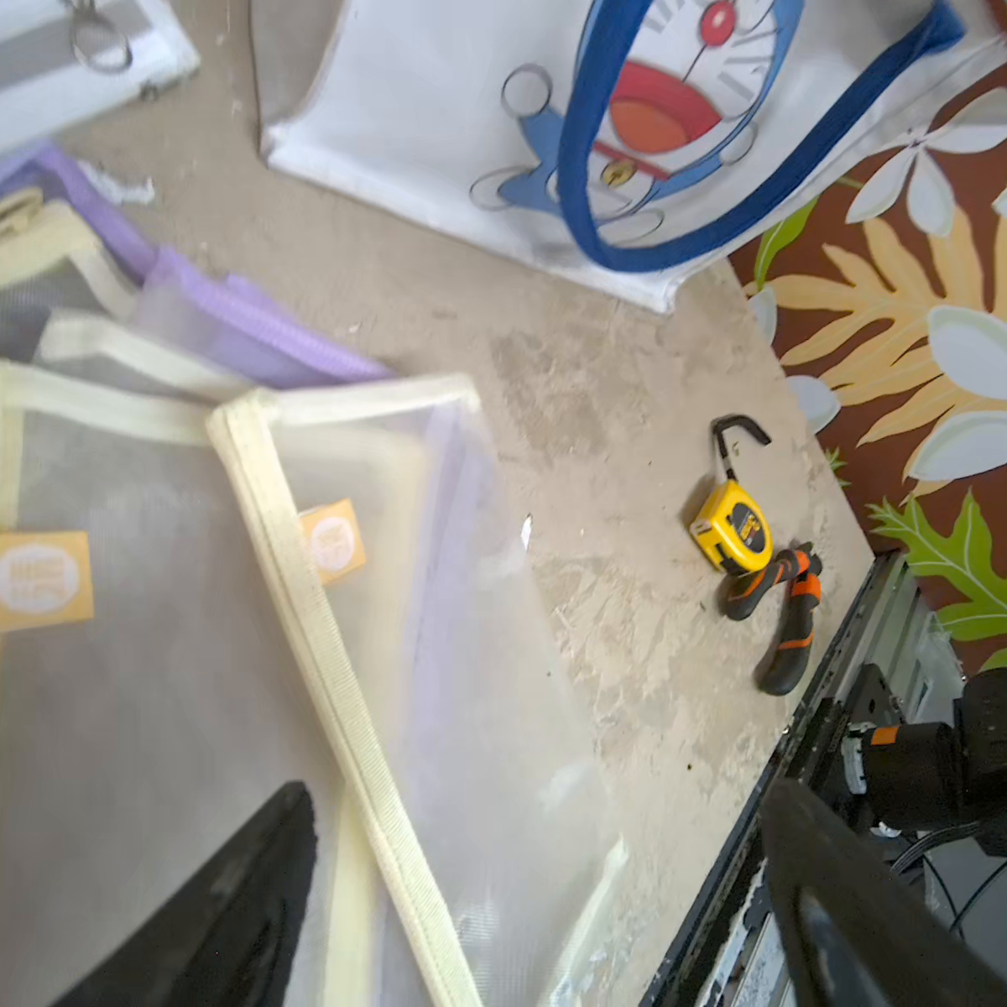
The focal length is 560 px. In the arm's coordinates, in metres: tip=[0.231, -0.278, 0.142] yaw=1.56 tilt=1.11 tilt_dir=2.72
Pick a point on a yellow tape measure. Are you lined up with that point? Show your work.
Yellow tape measure: at (729, 528)
Going straight down, the gripper lands at: (294, 822)
Error right in the picture ~ 0.238 m
Error up in the picture ~ 0.160 m
Picture right, in the arm's axes = (cos(yaw), sin(yaw)) = (cos(1.56), sin(1.56)) = (0.011, 1.000)
Picture up, in the arm's axes = (-sin(yaw), cos(yaw)) = (-1.000, 0.011)
Move = error right * picture right + error up * picture up = 0.238 * (0.011, 1.000) + 0.160 * (-1.000, 0.011) = (-0.157, 0.240) m
New position = tip + move = (0.231, -0.278) + (-0.157, 0.240) = (0.074, -0.038) m
Length of the move = sqrt((-0.157)**2 + 0.240**2) = 0.287 m
Lined up (within 0.02 m)? 0.287 >= 0.02, so no
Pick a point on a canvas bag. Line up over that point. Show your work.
Canvas bag: at (439, 115)
Going straight down, the gripper lands at: (294, 822)
Error right in the picture ~ -0.009 m (measured parallel to the ground, though from here the point appears right of the landing spot)
Error up in the picture ~ 0.274 m
Picture right, in the arm's axes = (cos(yaw), sin(yaw)) = (cos(1.56), sin(1.56)) = (0.011, 1.000)
Picture up, in the arm's axes = (-sin(yaw), cos(yaw)) = (-1.000, 0.011)
Move = error right * picture right + error up * picture up = -0.009 * (0.011, 1.000) + 0.274 * (-1.000, 0.011) = (-0.274, -0.006) m
New position = tip + move = (0.231, -0.278) + (-0.274, -0.006) = (-0.043, -0.284) m
Length of the move = sqrt((-0.274)**2 + (-0.006)**2) = 0.274 m
Lined up before the move (within 0.02 m)? 0.274 >= 0.02, so no
